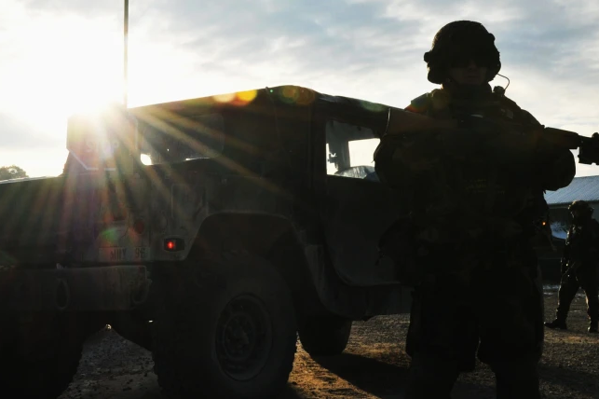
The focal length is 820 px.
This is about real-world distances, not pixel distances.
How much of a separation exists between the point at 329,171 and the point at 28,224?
203 centimetres

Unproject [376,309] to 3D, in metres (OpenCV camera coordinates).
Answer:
(0.54, 0.77, 5.77)

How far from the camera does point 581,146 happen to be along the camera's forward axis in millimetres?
3476

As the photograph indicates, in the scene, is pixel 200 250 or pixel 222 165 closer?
pixel 200 250

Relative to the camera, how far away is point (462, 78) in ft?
10.2

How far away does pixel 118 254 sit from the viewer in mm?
4528

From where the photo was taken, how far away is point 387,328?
9953 millimetres

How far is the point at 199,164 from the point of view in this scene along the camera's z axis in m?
5.85

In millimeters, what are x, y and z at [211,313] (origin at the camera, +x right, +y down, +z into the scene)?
(-487, 635, 4552)

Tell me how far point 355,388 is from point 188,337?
6.05ft

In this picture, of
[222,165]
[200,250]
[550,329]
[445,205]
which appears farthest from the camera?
[550,329]

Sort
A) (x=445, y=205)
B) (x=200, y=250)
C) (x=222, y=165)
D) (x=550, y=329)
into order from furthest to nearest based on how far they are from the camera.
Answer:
(x=550, y=329)
(x=222, y=165)
(x=200, y=250)
(x=445, y=205)

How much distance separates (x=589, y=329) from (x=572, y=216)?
5.36 feet

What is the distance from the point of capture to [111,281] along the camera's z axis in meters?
4.37

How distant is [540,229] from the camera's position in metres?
3.11

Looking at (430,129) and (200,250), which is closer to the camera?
(430,129)

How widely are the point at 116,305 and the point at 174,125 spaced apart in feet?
6.88

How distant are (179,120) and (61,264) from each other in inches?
63.7

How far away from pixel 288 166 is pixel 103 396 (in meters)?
2.06

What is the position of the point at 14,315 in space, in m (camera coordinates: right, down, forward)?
(-1.72, 0.70, 4.91)

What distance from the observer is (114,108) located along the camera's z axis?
622cm

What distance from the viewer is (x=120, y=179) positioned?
452cm

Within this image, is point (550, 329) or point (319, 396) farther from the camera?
point (550, 329)
